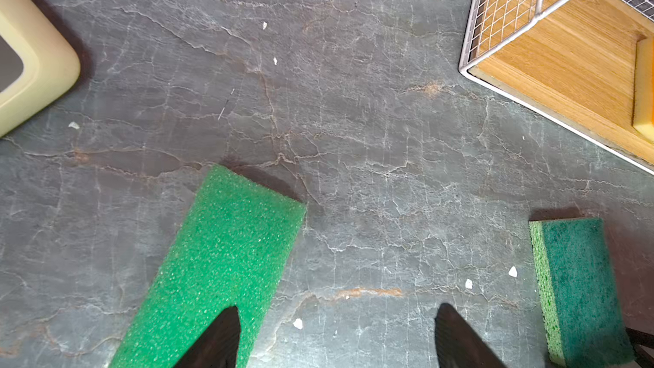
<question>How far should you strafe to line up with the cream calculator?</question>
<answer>18.5 centimetres to the left</answer>
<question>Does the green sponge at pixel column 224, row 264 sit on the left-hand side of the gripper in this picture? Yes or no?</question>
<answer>yes</answer>
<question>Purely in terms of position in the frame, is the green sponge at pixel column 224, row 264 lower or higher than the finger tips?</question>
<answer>higher</answer>
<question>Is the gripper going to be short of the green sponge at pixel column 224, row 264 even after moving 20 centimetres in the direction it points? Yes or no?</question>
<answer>no</answer>
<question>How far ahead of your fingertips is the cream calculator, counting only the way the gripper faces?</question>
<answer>10.7 centimetres</answer>
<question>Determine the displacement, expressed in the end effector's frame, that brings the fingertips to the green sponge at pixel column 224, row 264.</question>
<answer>6.7 centimetres to the left / 4.7 centimetres down / 7.0 centimetres forward</answer>
